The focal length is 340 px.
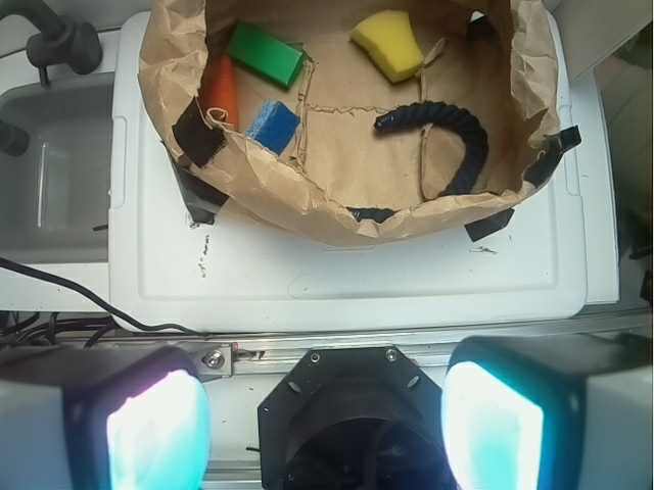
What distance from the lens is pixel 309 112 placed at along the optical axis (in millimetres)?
289

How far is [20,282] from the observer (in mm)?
292

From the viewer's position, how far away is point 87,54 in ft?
0.970

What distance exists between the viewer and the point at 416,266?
0.282 metres

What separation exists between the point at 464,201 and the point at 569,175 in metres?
0.206

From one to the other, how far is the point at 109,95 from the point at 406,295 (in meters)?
0.329

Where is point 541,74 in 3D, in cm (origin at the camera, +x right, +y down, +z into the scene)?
(13.5, -10.3, 18.5)

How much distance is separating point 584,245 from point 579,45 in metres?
0.175

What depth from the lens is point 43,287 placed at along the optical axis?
0.292 metres

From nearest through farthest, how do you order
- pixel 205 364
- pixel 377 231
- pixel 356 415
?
pixel 377 231 → pixel 356 415 → pixel 205 364

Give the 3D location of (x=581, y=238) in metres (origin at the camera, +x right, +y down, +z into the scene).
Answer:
(0.240, -0.010, 0.282)

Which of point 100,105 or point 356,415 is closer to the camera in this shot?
point 356,415

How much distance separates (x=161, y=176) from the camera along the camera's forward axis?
29.2cm

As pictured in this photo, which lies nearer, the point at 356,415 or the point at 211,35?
the point at 356,415

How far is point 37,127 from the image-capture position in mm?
308

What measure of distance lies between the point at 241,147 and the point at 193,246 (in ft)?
0.482

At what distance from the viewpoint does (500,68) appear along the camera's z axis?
0.270m

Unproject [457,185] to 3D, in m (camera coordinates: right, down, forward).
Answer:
(0.117, -0.052, 0.266)

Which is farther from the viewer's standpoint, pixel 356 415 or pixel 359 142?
pixel 359 142

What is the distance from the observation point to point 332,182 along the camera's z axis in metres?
0.285

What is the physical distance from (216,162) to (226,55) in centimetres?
16.2

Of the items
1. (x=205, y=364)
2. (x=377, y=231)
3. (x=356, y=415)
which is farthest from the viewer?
(x=205, y=364)

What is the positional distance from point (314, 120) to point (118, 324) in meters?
0.245
